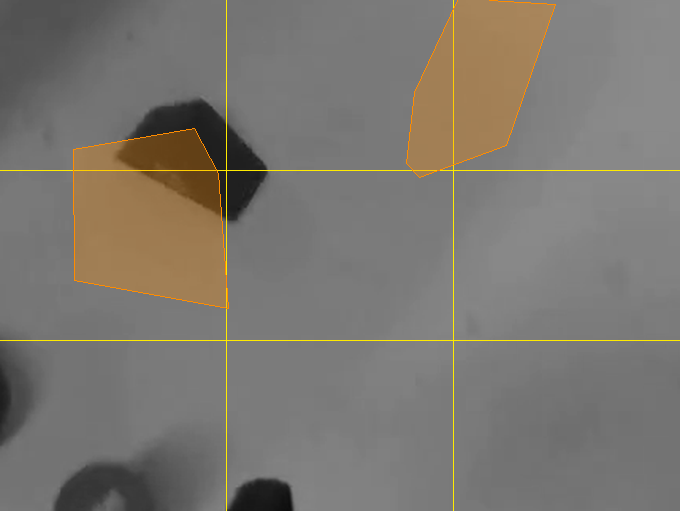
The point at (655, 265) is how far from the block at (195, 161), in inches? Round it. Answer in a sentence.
That's roughly 8 inches.
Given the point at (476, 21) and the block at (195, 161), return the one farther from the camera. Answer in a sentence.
The point at (476, 21) is more distant.
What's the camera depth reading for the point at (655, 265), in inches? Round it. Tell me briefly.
16 inches, roughly.
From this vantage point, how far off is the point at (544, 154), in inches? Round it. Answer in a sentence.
That's 16 inches.
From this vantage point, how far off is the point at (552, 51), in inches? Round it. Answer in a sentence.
I'd estimate 17 inches.
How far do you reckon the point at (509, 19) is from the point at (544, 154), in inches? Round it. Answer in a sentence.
It comes to 3 inches.
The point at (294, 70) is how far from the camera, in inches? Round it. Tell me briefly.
17 inches.
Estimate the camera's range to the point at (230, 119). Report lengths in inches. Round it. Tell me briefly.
Maybe 16 inches.
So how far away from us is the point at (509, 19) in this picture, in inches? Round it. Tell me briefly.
Roughly 18 inches.
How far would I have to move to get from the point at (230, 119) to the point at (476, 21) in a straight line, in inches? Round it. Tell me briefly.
approx 5 inches
